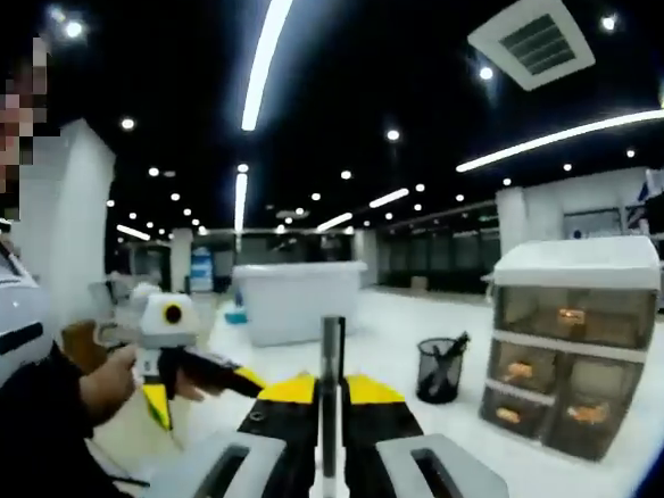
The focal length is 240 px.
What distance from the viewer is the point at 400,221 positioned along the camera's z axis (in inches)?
237.44

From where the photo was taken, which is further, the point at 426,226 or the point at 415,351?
the point at 426,226

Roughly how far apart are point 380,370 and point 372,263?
19.106ft

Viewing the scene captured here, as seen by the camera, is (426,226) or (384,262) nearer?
(426,226)

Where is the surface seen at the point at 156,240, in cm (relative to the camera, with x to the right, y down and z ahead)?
(-467.4, -30.5, 518.6)

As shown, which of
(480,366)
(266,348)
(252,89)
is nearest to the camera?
(480,366)

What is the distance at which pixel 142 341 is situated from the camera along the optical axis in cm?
19.5

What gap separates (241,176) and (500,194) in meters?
5.329

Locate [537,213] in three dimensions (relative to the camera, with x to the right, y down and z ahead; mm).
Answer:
(4280, -838, 3646)

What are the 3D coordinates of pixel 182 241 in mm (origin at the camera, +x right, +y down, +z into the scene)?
(-4134, -262, 5760)

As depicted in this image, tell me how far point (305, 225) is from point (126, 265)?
4927 mm

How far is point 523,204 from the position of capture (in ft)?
12.661

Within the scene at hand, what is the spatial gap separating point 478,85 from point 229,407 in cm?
311.3

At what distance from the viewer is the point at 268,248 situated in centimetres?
611.9

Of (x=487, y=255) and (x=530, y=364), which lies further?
(x=487, y=255)

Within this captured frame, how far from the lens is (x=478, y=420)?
0.777 feet

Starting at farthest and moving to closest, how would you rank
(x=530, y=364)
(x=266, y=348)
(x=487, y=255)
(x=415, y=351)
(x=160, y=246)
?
(x=160, y=246)
(x=487, y=255)
(x=266, y=348)
(x=415, y=351)
(x=530, y=364)

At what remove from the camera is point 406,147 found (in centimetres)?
341.7

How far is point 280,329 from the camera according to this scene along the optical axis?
672mm

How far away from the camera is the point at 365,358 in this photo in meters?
0.554

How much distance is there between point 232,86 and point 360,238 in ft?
16.031

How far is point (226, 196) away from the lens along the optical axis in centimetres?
494.9

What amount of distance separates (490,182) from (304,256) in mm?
4888
